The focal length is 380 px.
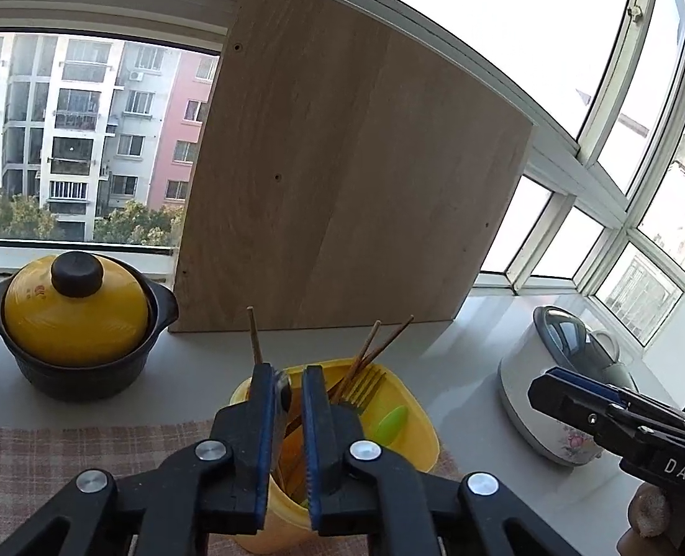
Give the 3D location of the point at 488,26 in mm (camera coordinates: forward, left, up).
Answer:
(534, -275, 436)

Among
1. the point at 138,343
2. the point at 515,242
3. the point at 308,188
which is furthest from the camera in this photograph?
the point at 515,242

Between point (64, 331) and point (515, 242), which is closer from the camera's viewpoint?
point (64, 331)

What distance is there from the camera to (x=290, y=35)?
319 mm

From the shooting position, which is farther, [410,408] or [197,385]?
[197,385]

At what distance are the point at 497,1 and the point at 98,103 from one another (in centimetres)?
65.7

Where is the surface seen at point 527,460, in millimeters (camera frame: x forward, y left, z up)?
(495, -296, -275)

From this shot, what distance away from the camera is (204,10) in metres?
0.28

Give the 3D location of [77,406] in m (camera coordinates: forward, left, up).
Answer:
(0.287, 0.248, -0.126)

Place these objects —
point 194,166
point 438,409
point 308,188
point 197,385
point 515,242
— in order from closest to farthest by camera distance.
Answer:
point 194,166, point 197,385, point 308,188, point 438,409, point 515,242

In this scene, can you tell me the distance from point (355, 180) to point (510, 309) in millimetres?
696

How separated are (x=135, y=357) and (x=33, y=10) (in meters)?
0.35

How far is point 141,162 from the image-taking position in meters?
0.42

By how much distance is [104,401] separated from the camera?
30.9 centimetres

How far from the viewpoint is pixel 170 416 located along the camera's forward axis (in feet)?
1.10

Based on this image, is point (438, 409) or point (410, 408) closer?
point (410, 408)

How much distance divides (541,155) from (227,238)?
663 millimetres

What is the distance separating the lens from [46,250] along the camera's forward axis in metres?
0.39

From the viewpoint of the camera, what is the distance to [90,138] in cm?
36.4

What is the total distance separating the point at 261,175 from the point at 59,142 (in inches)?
10.12

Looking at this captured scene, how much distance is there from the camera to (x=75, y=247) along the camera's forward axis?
0.42 meters

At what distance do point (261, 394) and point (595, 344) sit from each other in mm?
648

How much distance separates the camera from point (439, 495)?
0.07 metres
